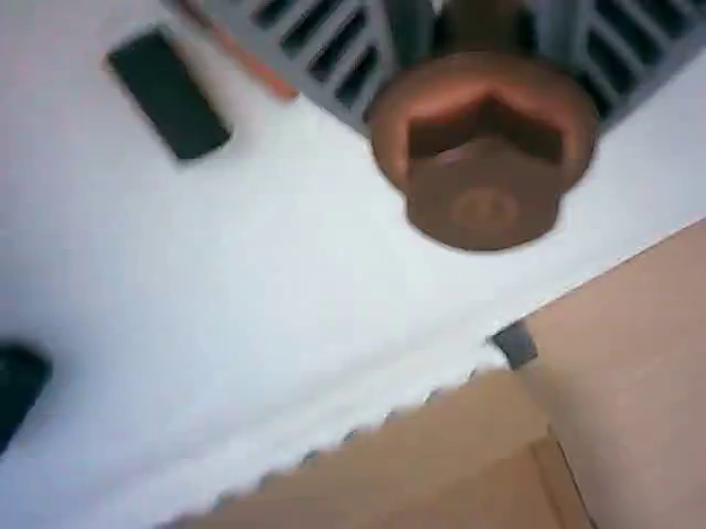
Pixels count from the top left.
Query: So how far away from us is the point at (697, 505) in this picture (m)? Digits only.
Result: 0.232
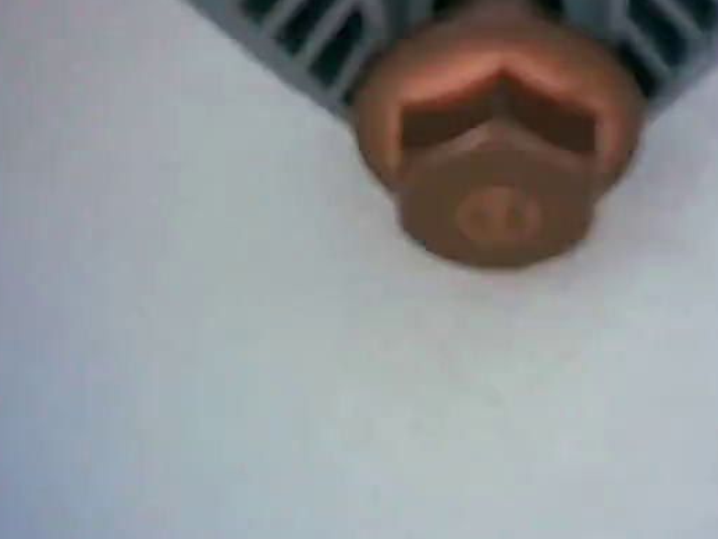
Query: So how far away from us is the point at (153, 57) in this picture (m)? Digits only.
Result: 0.110
